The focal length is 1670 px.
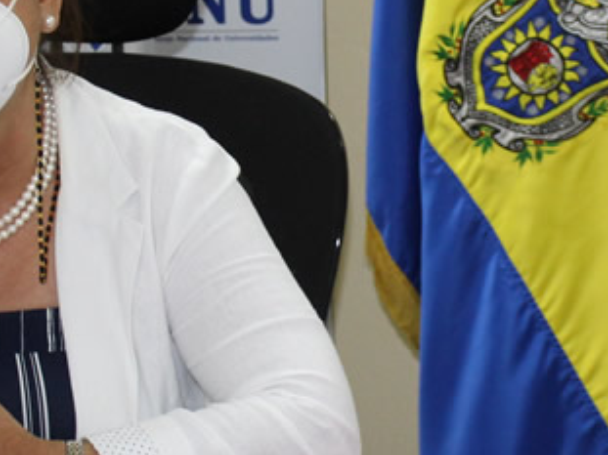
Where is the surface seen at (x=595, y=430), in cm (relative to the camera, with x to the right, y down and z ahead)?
(45, 32, 258)

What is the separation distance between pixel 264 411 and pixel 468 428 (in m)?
0.97

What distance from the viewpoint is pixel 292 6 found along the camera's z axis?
3.14 meters

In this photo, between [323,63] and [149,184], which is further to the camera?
[323,63]

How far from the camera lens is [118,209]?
6.52 ft

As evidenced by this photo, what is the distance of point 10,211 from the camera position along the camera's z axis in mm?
2003

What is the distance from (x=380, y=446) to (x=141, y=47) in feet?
3.42

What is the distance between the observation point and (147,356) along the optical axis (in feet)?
6.52

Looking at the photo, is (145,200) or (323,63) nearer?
(145,200)

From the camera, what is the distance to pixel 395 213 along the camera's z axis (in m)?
2.71

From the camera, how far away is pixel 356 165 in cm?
349

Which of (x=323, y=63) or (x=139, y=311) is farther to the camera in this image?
(x=323, y=63)

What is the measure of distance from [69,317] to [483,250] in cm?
85

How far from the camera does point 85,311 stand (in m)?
1.96

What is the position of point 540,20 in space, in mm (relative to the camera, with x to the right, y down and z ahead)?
(369, -324, 2586)

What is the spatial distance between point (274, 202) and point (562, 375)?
671mm

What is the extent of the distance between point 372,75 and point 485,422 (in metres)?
0.59

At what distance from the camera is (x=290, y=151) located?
2155 millimetres

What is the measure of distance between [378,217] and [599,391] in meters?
0.46

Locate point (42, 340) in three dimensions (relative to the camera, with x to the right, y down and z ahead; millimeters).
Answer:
(-297, 130, 1969)

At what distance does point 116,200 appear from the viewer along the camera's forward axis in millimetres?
1989
